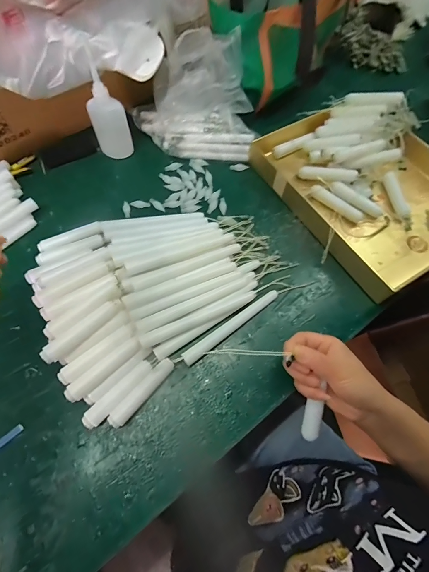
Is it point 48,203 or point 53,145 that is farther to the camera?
point 53,145

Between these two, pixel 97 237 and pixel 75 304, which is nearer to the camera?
pixel 75 304

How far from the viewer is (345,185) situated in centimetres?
45.7

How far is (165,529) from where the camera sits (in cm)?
82.7

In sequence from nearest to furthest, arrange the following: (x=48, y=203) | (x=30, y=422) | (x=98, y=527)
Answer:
(x=98, y=527), (x=30, y=422), (x=48, y=203)

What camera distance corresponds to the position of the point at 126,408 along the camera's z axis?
1.050 ft

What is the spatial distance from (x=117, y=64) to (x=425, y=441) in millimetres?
602

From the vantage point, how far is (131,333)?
348mm

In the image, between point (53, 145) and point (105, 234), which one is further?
point (53, 145)

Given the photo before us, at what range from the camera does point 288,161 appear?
49.9 centimetres

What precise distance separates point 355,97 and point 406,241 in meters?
0.260

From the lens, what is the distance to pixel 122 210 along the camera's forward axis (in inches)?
17.65

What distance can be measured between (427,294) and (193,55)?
44.44 inches

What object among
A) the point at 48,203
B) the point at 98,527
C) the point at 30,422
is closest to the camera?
the point at 98,527

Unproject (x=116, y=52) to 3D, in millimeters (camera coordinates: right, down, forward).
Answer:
(-132, -317, 394)

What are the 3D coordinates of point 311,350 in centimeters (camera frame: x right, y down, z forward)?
(9.8, 6.5, 29.3)

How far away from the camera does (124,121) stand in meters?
0.452

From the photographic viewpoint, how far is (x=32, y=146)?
478 millimetres

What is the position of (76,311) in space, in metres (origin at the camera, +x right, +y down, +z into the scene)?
(-0.155, 0.029, 0.325)

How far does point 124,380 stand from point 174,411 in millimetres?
68

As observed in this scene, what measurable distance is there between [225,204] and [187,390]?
0.926ft

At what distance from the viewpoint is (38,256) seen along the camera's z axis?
39.5cm

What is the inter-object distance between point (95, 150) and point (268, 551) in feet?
1.967
